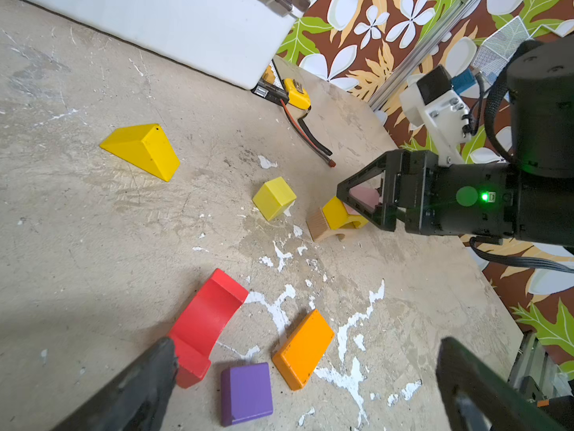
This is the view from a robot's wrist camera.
If the arm on the image's right takes whichever of the two is further right, which does it take, the red arch or the yellow block at pixel (335, 214)?
the yellow block
If you tore the picture into two strips with a vertical tear separating the yellow block at pixel (335, 214) from the yellow wedge, which strip would the yellow block at pixel (335, 214) be on, the right or left strip?
right
If the box drawn around the yellow wedge is expanded until it covers the loose yellow cube at pixel (274, 198) too, which vertical edge of the box stays where it was, the right or left one?
left
Assuming the loose yellow cube at pixel (274, 198) and the red arch were identical in real size, which would cover more pixels, the red arch or the loose yellow cube at pixel (274, 198)?
the red arch
If the camera fired its flash, would the red arch catch more of that light than the loose yellow cube at pixel (274, 198)?
yes
